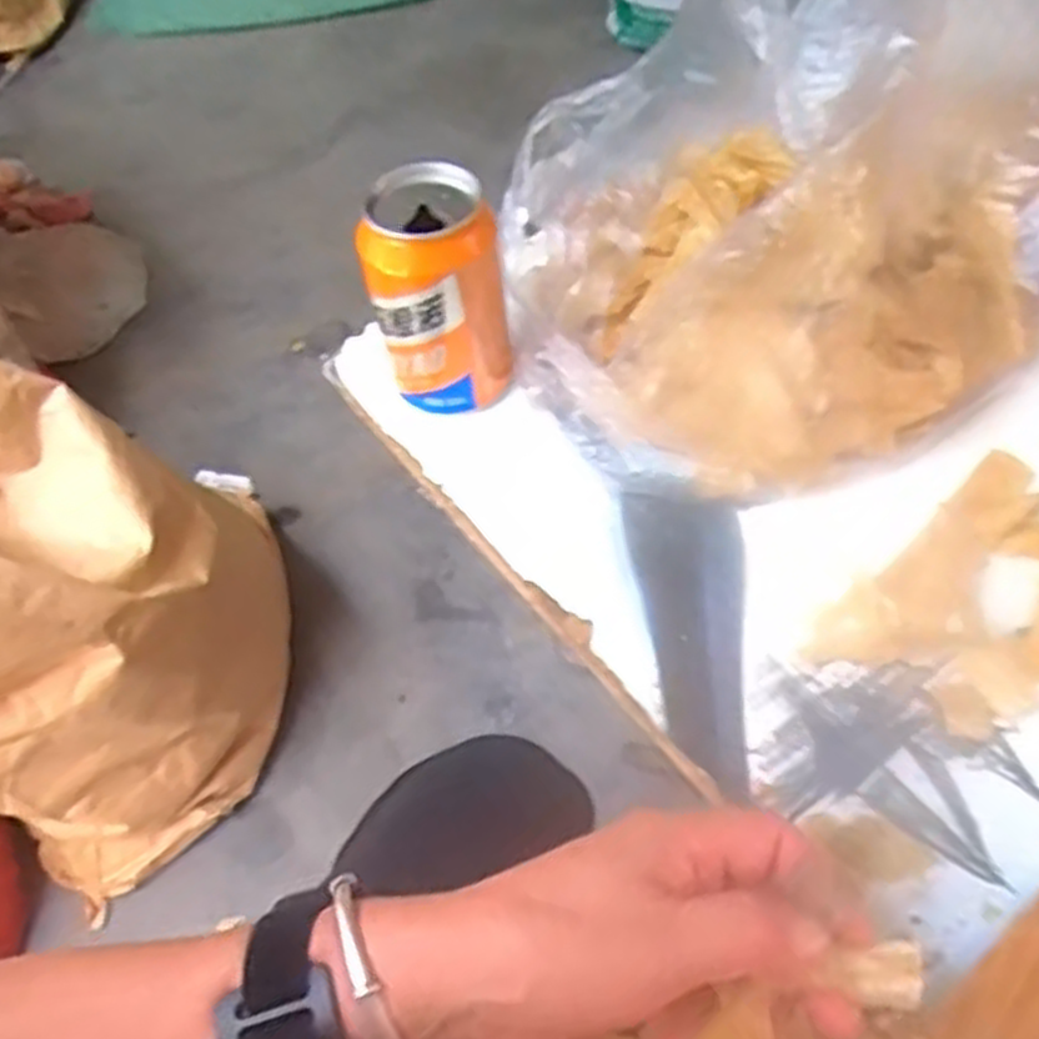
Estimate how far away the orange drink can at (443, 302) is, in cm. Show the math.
Endpoints: (415, 162), (448, 413)
True size ~ 12.4 cm
Size in the image = sqrt((448 - 415)**2 + (413 - 162)**2) = 253 px
Focal length ~ 970 px
Depth = focal length * true size / size in the image = 970 * 12.4 / 253 = 47.5 cm
